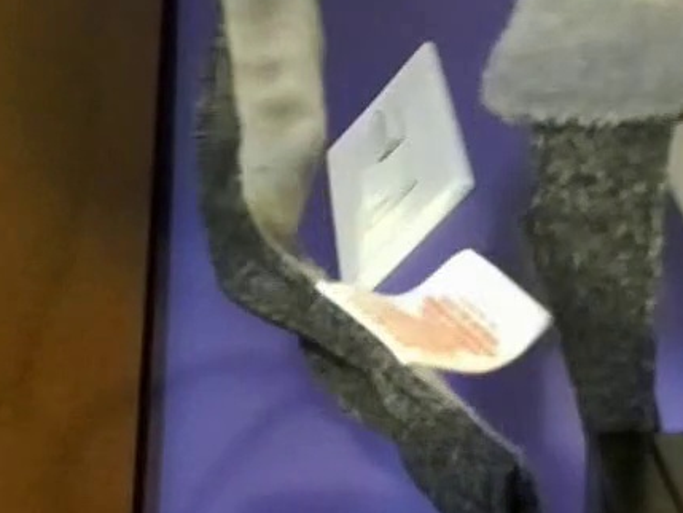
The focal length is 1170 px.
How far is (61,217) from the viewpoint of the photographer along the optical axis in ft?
2.287

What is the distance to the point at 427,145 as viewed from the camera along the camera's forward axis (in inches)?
20.91

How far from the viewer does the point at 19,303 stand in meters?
0.616

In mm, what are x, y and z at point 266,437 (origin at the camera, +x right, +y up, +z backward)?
(-34, -83, -534)

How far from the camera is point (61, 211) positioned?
700 millimetres

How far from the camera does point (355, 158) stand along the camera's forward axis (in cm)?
58.4

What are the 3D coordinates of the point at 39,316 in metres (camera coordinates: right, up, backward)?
(-0.156, -0.032, -0.620)

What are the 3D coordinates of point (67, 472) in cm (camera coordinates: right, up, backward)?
(-12.8, -10.2, -55.2)

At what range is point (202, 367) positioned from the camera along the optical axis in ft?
2.062

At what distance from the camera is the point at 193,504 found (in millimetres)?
557

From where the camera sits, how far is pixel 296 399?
535 millimetres

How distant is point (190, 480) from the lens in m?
0.574
